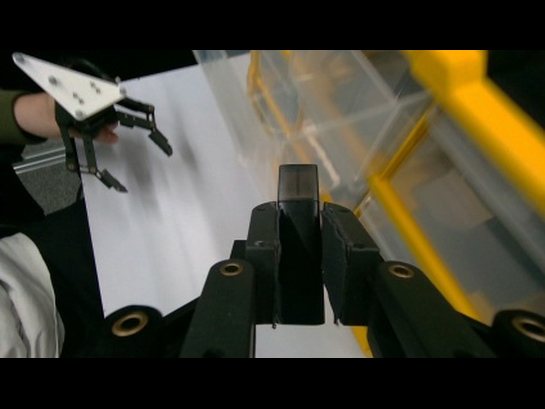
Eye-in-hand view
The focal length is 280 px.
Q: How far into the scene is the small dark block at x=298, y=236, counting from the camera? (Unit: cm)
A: 8.6 centimeters
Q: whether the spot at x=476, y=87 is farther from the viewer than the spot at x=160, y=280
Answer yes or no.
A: no
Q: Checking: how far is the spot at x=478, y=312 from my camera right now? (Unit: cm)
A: 16.5 centimeters
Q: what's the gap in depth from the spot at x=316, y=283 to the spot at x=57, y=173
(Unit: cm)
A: 110.2 centimeters
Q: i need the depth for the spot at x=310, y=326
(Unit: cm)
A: 35.8 centimeters
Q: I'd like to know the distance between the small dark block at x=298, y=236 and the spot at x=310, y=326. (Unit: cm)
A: 31.3 centimeters
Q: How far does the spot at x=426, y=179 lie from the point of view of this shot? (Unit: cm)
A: 16.8 centimeters
